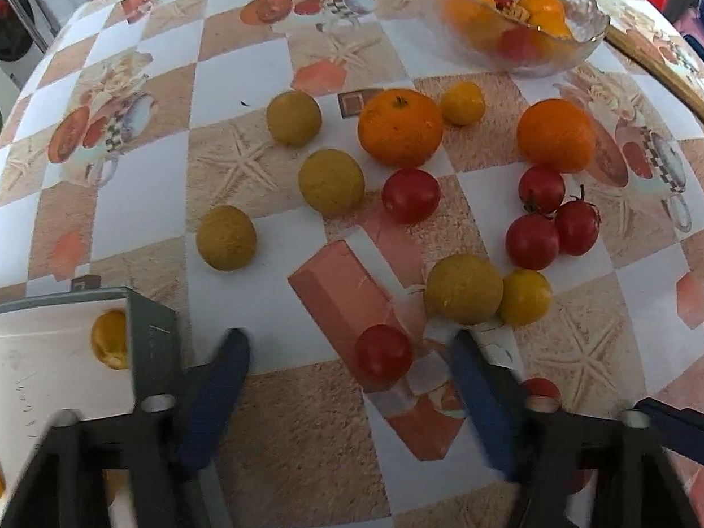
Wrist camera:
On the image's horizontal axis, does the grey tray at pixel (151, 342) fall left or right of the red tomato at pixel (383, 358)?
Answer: left
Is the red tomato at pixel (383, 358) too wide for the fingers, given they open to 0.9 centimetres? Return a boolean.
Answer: true
